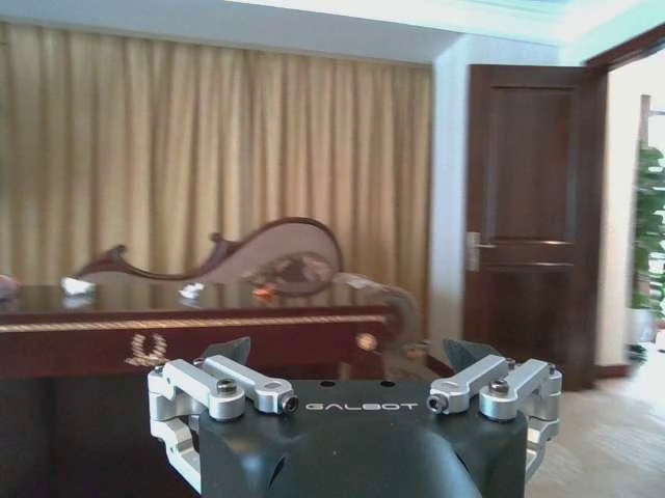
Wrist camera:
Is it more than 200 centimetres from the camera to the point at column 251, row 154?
yes
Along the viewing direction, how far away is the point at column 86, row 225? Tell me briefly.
Somewhere near 287 centimetres.
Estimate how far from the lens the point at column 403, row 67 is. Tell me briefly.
338 centimetres or so.
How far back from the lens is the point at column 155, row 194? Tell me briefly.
Roughly 296 centimetres from the viewpoint.
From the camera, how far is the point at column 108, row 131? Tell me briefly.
287 centimetres.
